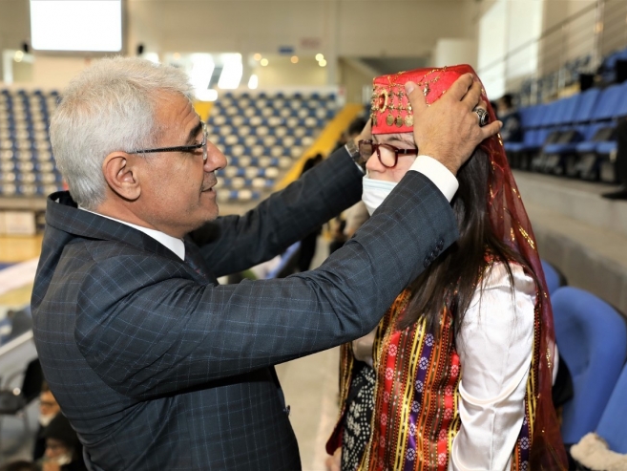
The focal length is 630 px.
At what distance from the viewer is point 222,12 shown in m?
16.5

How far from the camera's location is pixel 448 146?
939 mm

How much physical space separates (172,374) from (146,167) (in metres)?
0.34

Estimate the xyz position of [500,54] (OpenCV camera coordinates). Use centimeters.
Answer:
(383, -369, 1293)

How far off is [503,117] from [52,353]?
25.6 ft

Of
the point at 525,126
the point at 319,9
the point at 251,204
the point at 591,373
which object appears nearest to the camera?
the point at 591,373

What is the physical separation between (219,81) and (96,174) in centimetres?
1749

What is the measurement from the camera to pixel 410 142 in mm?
1117

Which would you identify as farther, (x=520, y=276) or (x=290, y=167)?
(x=290, y=167)

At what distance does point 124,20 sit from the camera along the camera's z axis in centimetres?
968

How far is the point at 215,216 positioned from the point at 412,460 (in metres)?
0.56

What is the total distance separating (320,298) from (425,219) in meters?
0.19

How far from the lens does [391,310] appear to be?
3.94 ft

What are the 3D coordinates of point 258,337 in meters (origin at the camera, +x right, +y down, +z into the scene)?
(-0.08, 0.14, 0.88)

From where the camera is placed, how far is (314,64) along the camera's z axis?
18251mm

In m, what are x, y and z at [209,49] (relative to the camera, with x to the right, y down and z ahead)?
(-2.74, -4.90, 16.70)

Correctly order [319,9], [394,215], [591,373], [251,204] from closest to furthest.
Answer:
[394,215] → [591,373] → [251,204] → [319,9]

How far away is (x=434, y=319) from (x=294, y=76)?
1785 centimetres

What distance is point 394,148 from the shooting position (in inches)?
44.7

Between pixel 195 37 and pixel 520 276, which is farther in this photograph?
pixel 195 37

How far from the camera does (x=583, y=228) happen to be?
143 inches

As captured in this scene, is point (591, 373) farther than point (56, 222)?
Yes

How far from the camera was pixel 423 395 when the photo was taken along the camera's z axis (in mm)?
1113
